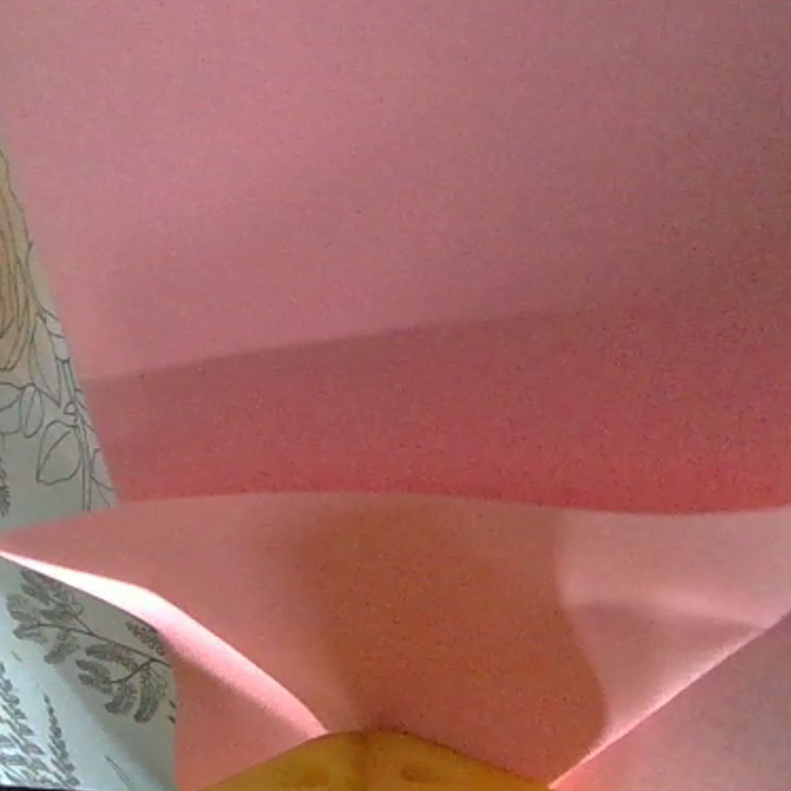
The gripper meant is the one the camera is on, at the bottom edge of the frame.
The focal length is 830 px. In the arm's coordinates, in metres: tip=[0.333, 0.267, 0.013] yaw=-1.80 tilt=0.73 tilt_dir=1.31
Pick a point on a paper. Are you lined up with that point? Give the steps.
Paper: pixel (519, 375)
Going straight down, the gripper lands at: (375, 764)
Error right in the picture ≈ 0.016 m
Error up in the picture ≈ 0.050 m
Picture right, in the arm's axes = (cos(yaw), sin(yaw)) = (cos(-1.80), sin(-1.80)) = (-0.227, -0.974)
Picture up, in the arm's axes = (-sin(yaw), cos(yaw)) = (0.974, -0.227)
Move = error right × picture right + error up × picture up = 0.016 × (-0.227, -0.974) + 0.050 × (0.974, -0.227) = (0.045, -0.027) m
Target = tip + move = (0.333, 0.267) + (0.045, -0.027) = (0.378, 0.240) m
Distance to move = √(0.045² + (-0.027)²) = 0.052 m
Lined up (within 0.02 m)? 0.052 ≥ 0.02, so no
